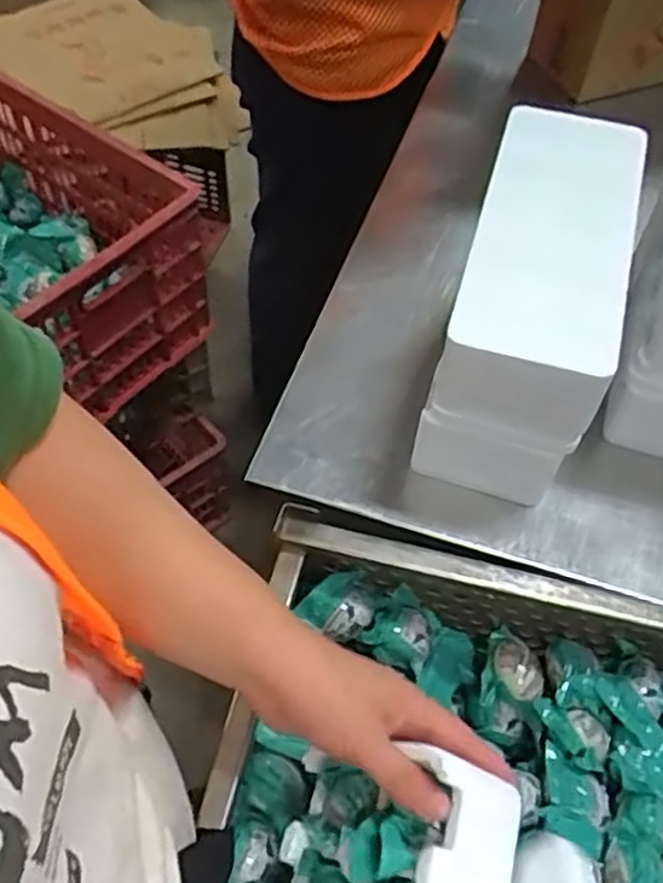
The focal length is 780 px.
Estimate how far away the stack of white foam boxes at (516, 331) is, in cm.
69.6
